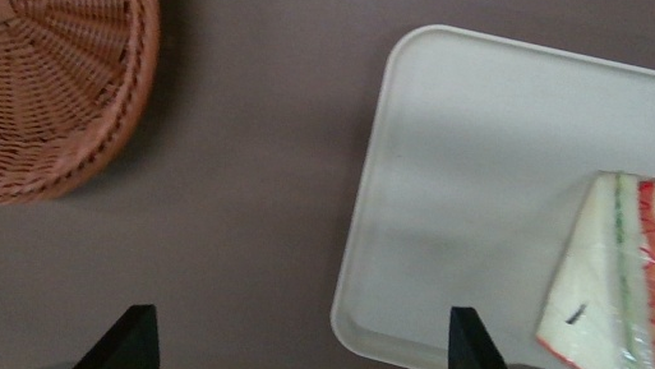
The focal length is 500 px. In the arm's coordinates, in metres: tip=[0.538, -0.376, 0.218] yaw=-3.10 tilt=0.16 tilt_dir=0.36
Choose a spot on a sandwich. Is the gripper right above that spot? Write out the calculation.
Sandwich: pixel (619, 287)
Spot straight below the gripper: (369, 162)
Offset right in the picture ≈ 0.186 m
Offset up in the picture ≈ -0.093 m
Picture right, in the arm's axes = (cos(yaw), sin(yaw)) = (cos(-3.10), sin(-3.10)) = (-0.999, -0.042)
Picture up, in the arm's axes = (-sin(yaw), cos(yaw)) = (0.042, -0.999)
Move = offset right × picture right + offset up × picture up = 0.186 × (-0.999, -0.042) + (-0.093) × (0.042, -0.999) = (-0.190, 0.085) m
New position = tip + move = (0.538, -0.376) + (-0.190, 0.085) = (0.348, -0.291) m
Distance to move = √((-0.190)² + 0.085²) = 0.208 m
Lined up (within 0.02 m)? 0.208 ≥ 0.02, so no
